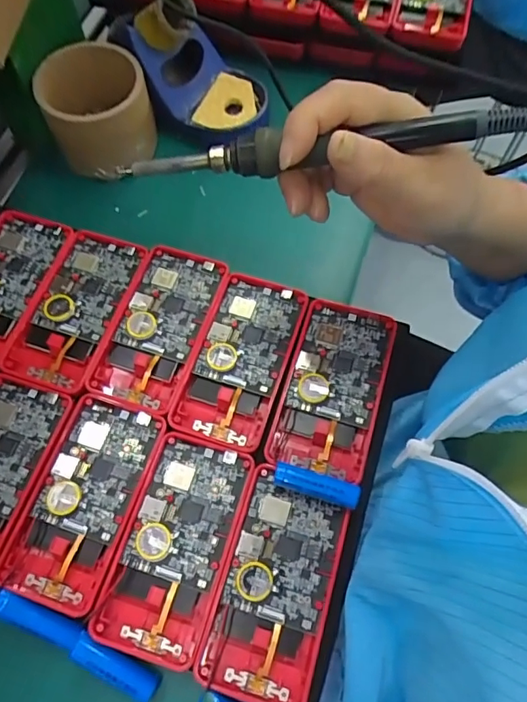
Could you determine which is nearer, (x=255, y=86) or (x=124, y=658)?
(x=124, y=658)

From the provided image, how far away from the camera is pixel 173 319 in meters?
0.356

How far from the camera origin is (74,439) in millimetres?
322

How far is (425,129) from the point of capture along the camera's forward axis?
24.0cm

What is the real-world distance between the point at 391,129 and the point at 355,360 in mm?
151

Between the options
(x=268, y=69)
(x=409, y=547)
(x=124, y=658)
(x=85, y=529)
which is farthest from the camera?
(x=268, y=69)

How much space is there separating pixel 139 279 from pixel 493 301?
252 mm

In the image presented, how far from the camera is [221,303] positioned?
1.191 feet

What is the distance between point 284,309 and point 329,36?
11.00 inches

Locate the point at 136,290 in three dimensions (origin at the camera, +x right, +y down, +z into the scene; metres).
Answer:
(-0.092, -0.043, 0.365)

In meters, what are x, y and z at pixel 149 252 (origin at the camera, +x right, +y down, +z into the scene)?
(-0.085, -0.073, 0.377)

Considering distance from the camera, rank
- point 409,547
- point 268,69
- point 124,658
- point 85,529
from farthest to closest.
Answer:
point 268,69 → point 85,529 → point 124,658 → point 409,547

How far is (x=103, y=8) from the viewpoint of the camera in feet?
1.614

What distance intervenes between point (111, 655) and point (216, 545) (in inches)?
3.12

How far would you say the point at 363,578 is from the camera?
249 millimetres

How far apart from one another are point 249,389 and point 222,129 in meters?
0.238

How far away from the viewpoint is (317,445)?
12.79 inches

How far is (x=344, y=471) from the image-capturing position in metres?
0.313

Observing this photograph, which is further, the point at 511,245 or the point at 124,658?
the point at 511,245

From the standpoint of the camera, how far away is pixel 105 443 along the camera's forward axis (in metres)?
0.321

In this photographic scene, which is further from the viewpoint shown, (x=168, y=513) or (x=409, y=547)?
(x=168, y=513)

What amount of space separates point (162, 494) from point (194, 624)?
0.246ft

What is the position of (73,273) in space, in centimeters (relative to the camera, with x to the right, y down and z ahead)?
(-14.1, -5.7, 37.3)
